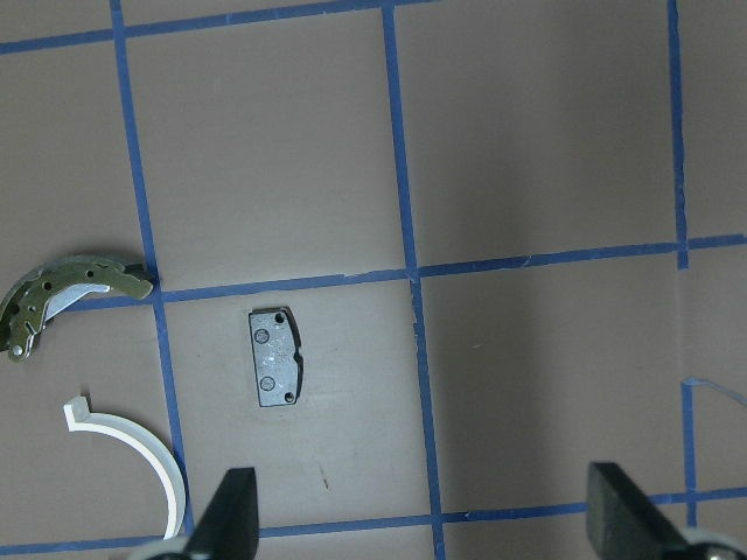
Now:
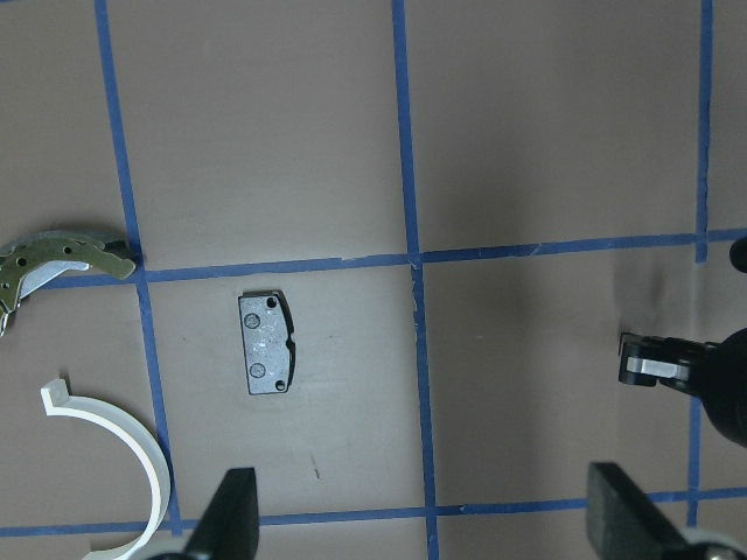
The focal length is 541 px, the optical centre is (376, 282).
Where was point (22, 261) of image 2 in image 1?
[48, 286]
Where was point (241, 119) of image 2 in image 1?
[249, 149]
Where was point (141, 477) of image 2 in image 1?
[158, 491]
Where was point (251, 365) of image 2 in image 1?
[261, 379]
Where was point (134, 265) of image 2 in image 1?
[151, 286]
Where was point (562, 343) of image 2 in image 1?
[556, 350]
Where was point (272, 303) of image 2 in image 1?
[280, 319]
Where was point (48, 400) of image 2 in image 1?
[70, 416]
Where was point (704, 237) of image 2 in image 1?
[684, 245]
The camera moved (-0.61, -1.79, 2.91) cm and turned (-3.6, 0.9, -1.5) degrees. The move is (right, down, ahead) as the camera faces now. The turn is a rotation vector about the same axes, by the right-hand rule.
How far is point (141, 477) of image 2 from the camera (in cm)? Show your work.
In image 1: (158, 491)
Lens distortion: small
Corrected for the turn = (158, 491) rotated by (3.6, -0.9, 1.5) degrees = (148, 448)
Shift in y = 448 - 477 = -29 px
Pixels from centre = 448 - 282 = 166 px
Depth = (focal length * move down - pixels from centre * move ahead) / shift = (541 * (-1.79) - 166 * 2.91) / (-29) = (-968.39 - 483.06) / (-29) = -1451.45 / (-29) = 50.1 cm
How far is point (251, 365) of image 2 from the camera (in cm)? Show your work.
In image 1: (261, 379)
Lens distortion: small
Corrected for the turn = (261, 379) rotated by (3.6, -0.9, 1.5) degrees = (251, 341)
Shift in y = 341 - 365 = -24 px
Pixels from centre = 341 - 282 = 59 px
Depth = (focal length * move down - pixels from centre * move ahead) / shift = (541 * (-1.79) - 59 * 2.91) / (-24) = (-968.39 - 171.69) / (-24) = -1140.08 / (-24) = 47.5 cm
